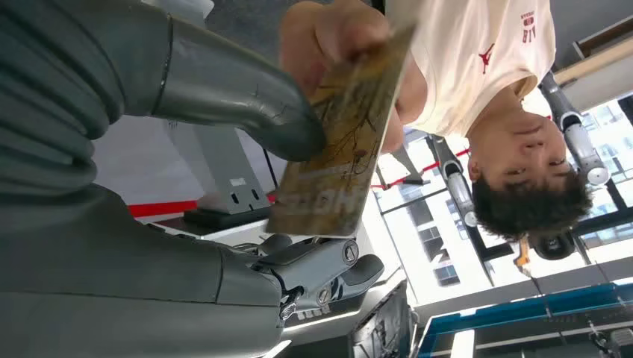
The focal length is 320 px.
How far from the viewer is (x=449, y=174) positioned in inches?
72.93

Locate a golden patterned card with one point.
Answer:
[343, 142]
